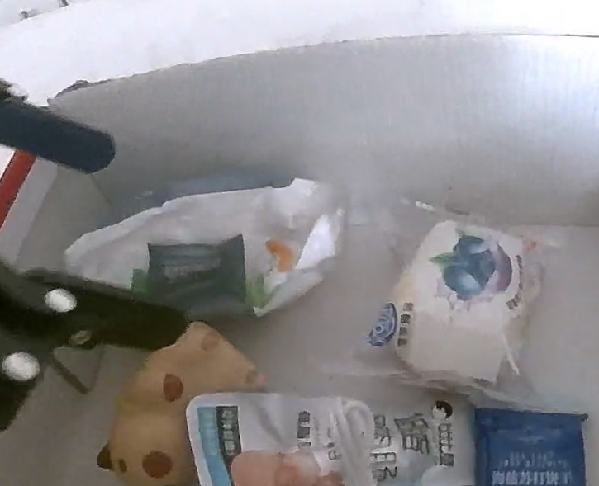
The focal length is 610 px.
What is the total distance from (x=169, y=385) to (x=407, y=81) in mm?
143

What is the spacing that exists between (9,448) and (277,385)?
0.383ft

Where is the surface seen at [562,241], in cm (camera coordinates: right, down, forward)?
(11.9, -0.4, 25.7)

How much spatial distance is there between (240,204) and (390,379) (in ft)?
0.309

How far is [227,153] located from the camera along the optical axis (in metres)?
0.264

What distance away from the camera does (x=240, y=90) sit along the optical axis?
23.9 cm

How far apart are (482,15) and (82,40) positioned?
1.230 feet

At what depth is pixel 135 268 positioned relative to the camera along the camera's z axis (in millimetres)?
247

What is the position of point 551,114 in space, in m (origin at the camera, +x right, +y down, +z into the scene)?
(0.093, -0.052, 0.209)

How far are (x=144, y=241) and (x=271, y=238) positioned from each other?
5.6cm

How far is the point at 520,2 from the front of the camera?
1.279 feet

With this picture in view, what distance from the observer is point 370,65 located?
0.213m

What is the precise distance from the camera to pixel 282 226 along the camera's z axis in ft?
0.737

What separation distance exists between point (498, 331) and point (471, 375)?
19mm

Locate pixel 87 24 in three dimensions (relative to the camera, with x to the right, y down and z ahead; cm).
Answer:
(-21.7, -23.5, 57.2)

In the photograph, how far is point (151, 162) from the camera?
275 millimetres

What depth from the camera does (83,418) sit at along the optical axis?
255mm

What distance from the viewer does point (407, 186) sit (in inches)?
9.75
